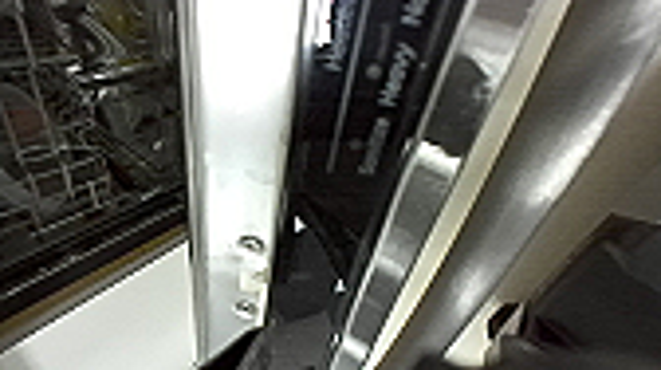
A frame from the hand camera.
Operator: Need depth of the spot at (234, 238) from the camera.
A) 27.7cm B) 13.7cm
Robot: B
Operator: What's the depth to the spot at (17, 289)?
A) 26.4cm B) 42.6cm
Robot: B
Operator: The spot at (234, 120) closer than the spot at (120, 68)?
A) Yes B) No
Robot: A
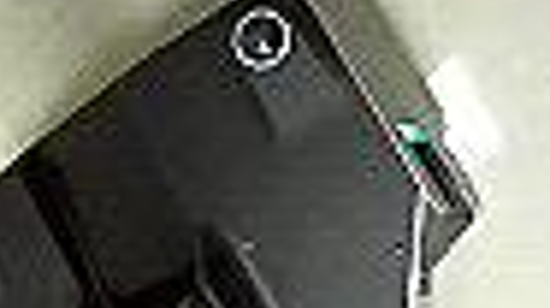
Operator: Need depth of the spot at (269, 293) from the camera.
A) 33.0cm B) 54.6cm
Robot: B
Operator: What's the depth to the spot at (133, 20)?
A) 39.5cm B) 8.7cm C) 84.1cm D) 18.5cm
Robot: C
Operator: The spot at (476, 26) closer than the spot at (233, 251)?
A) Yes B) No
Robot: B
